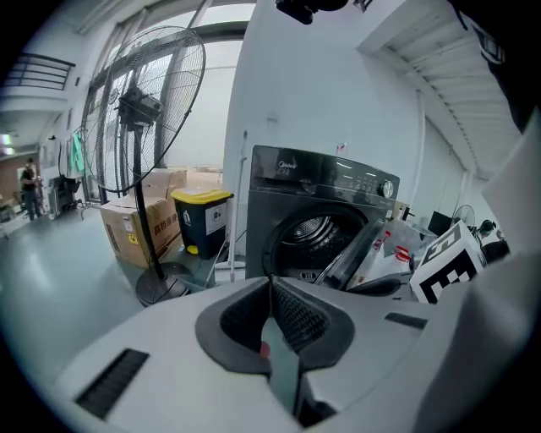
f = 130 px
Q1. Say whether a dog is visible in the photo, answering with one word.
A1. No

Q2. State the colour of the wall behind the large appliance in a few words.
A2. White or very pale grey

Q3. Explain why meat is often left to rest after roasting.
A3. Resting lets the juices settle back through the meat so that it stays moist when cut.

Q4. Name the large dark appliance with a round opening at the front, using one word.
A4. Washer

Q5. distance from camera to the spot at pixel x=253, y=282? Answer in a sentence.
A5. The camera's distance to the spot at pixel x=253, y=282 comes out to 0.095 m.

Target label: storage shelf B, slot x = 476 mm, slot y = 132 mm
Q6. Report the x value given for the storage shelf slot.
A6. The x value for the slot is 476 mm.

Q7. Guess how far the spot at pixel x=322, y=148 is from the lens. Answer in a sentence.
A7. By my estimate, the spot at pixel x=322, y=148 is 1.057 m from the camera.

